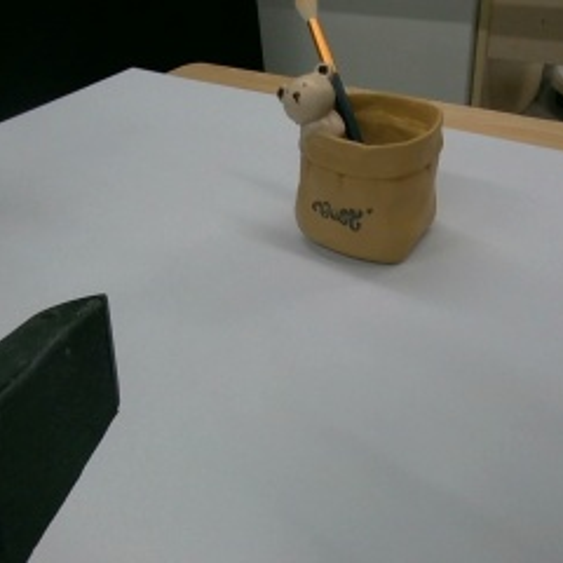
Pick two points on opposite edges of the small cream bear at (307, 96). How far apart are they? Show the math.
Physical span ≈ 2.9 cm
Opposite edges: (302, 75), (315, 132)
Apparent span = √((315 - 302)² + (132 - 75)²) = 58 px
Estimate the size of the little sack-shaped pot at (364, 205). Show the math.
Physical span ≈ 9.9 cm
Opposite edges: (360, 257), (377, 94)
Apparent span = √((377 - 360)² + (257 - 94)²) = 164 px
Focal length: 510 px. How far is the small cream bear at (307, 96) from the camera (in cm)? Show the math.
Distance from the camera = focal length × physical span / apparent span = 510 × 2.9 / 58 = 25.5 cm
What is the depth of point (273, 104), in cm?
51.3
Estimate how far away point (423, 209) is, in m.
0.287
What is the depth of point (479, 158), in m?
0.382
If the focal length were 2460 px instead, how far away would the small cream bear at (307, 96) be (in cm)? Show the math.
Distance from the camera = focal length × physical span / apparent span = 2460 × 2.9 / 58 = 123.0 cm
